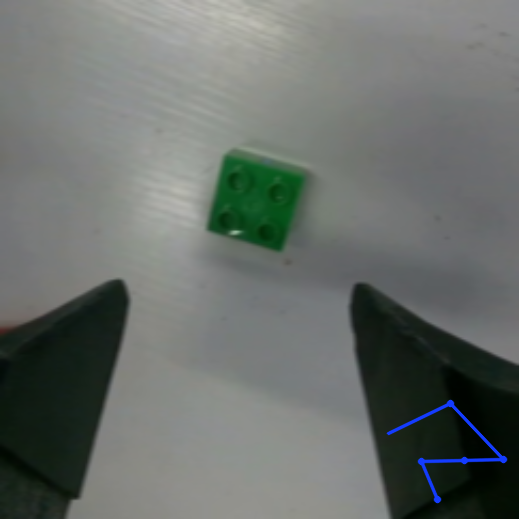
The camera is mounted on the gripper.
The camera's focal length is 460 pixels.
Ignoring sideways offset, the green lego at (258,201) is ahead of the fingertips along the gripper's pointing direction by 0.04 m.
